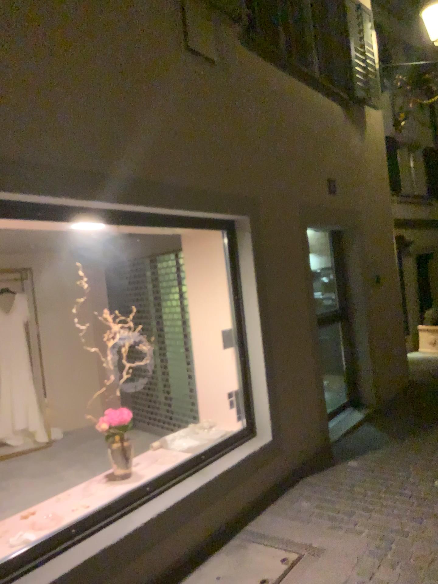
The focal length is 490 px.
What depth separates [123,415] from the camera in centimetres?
308

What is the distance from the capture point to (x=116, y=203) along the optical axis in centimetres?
264

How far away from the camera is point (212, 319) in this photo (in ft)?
13.0

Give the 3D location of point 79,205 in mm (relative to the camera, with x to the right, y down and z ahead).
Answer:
(-686, -399, 2436)

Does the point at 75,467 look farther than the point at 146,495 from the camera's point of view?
Yes

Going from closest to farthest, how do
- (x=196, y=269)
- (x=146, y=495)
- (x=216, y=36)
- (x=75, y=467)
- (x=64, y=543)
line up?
(x=64, y=543), (x=146, y=495), (x=216, y=36), (x=196, y=269), (x=75, y=467)

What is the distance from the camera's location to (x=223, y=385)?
3926 millimetres

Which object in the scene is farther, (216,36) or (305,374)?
(305,374)

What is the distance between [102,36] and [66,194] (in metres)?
0.93

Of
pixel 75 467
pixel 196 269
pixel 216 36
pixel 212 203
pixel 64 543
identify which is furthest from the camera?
pixel 75 467

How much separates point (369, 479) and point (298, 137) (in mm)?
3010

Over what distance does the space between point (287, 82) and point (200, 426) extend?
3.13m

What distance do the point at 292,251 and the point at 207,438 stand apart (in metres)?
1.74

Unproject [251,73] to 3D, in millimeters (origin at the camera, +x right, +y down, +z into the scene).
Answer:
(265, -1709, 3941)

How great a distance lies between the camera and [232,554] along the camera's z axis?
2.86 m

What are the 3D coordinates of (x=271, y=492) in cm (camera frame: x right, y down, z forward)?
(39, 153, 361)

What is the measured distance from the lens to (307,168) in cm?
467

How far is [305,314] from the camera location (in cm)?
427

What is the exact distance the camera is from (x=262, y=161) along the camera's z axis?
3.96 metres

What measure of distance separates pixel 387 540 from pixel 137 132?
2787mm

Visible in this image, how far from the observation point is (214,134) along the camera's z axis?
11.4 ft

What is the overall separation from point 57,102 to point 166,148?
0.80 m

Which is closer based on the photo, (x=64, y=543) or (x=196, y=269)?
(x=64, y=543)
